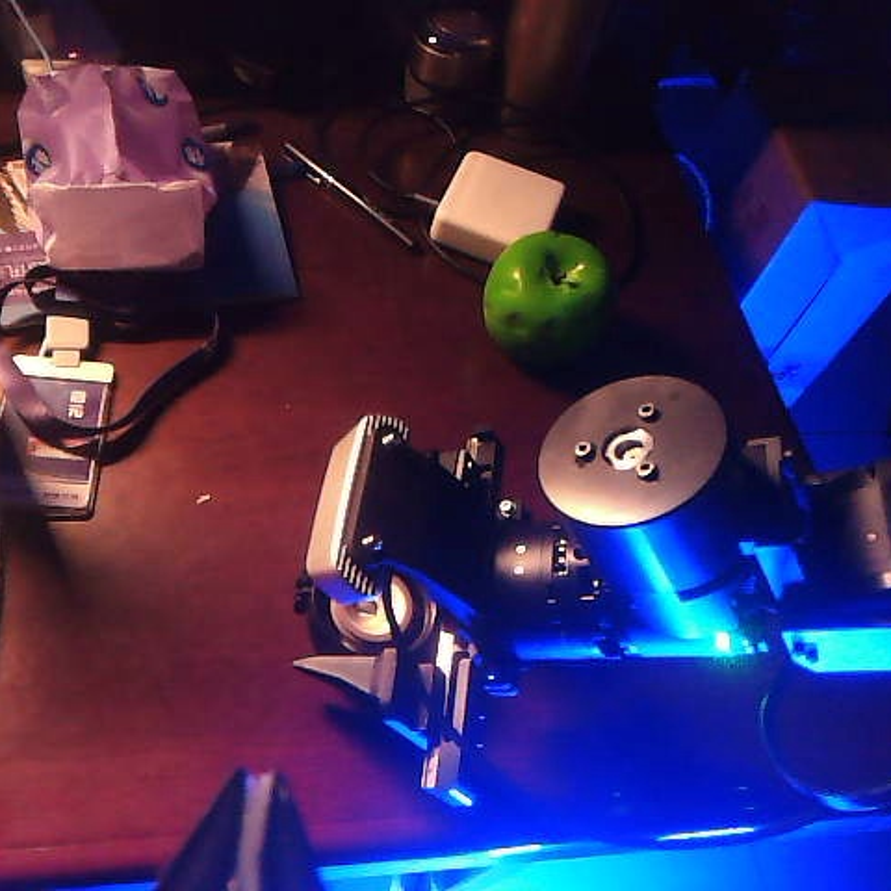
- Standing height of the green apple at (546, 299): 71 mm
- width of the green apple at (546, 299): 76 mm
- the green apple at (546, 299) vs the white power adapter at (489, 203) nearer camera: the green apple
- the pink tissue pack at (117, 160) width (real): 114 mm
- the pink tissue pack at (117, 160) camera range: 493 mm
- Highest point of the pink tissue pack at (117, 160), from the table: 94 mm
